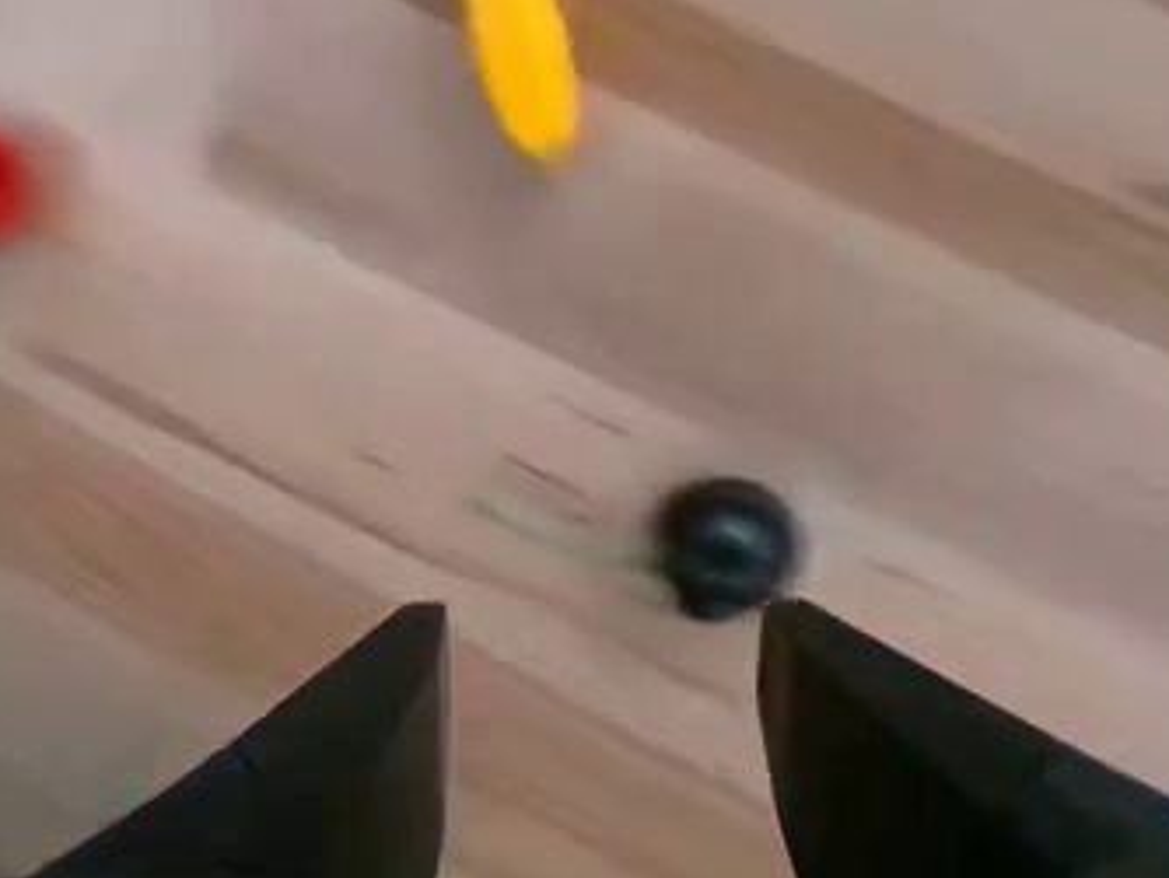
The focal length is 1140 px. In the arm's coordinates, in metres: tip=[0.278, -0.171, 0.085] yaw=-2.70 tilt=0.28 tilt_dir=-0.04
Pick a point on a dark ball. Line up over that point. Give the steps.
Dark ball: pixel (726, 536)
Where the gripper would land: (704, 444)
Error right in the image ≈ 0.006 m
Error up in the image ≈ -0.011 m
Image right, in the arm's axes = (cos(yaw), sin(yaw)) = (cos(-2.70), sin(-2.70)) = (-0.904, -0.427)
Image up, in the arm's axes = (-sin(yaw), cos(yaw)) = (0.427, -0.904)
Move = error right × image right + error up × image up = 0.006 × (-0.904, -0.427) + (-0.011) × (0.427, -0.904) = (-0.010, 0.007) m
Target = tip + move = (0.278, -0.171) + (-0.010, 0.007) = (0.268, -0.164) m
Distance to move = √((-0.010)² + 0.007²) = 0.012 m
Lined up to begin with (within 0.02 m)? 0.012 < 0.02, so yes
